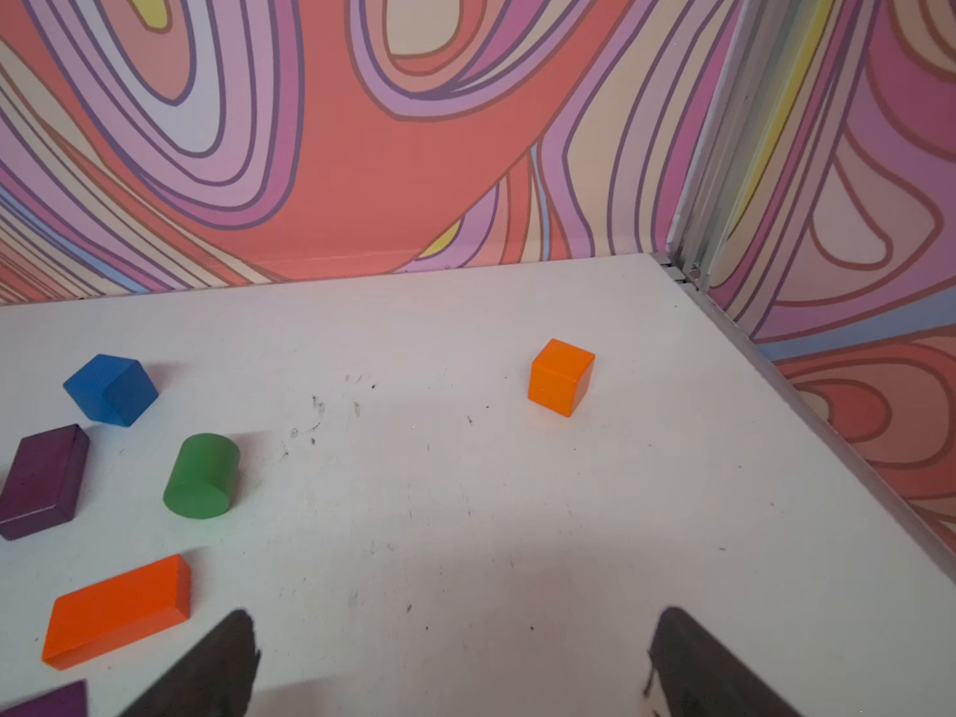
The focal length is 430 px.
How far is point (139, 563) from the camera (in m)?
0.22
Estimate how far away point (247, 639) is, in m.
0.09
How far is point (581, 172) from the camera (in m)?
0.41
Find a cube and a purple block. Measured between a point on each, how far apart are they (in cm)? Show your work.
Cube: pixel (114, 392), depth ≈ 26.7 cm
Purple block: pixel (36, 505), depth ≈ 22.3 cm
Offset in the image plane ≈ 5.4 cm
Depth offset = 26.7 − 22.3 = 4.4 cm
Straight-line distance = √(offset in the image plane² + depth offset²) = √(5.4² + 4.4²) = 7.0 cm
